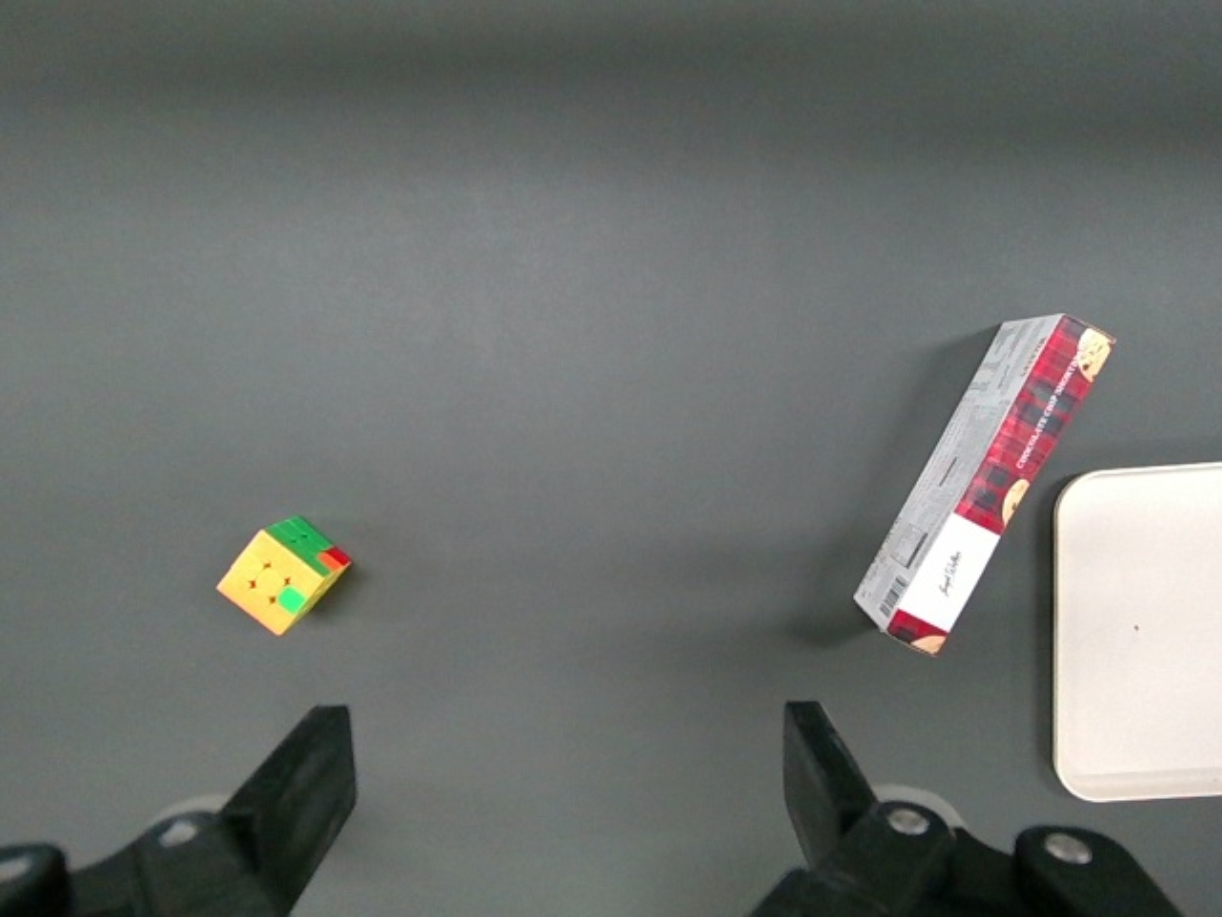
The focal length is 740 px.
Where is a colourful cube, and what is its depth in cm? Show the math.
Position in the image: (283, 574)
Opposite edges: (248, 615), (319, 532)
Apparent size = sqrt((319 - 248)^2 + (615 - 532)^2) = 109 px
True size: about 7.6 cm
Depth = focal length * true size / apparent size = 740 * 7.6 / 109 = 51.6 cm
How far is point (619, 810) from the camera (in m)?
0.60
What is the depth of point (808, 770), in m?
0.12
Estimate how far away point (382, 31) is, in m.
0.53
